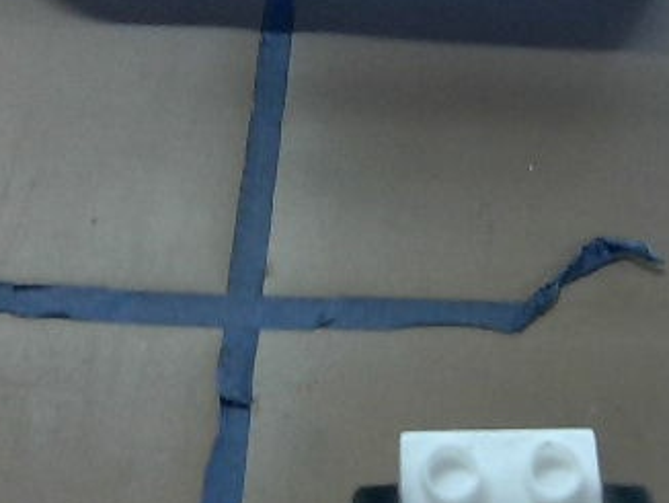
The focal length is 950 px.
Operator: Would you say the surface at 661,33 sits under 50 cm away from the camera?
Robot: Yes
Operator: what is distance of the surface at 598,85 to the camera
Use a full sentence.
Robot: From the lens, the surface at 598,85 is about 32.2 cm away.
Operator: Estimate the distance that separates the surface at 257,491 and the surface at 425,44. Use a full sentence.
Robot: The straight-line distance between the surface at 257,491 and the surface at 425,44 is 16.4 cm.
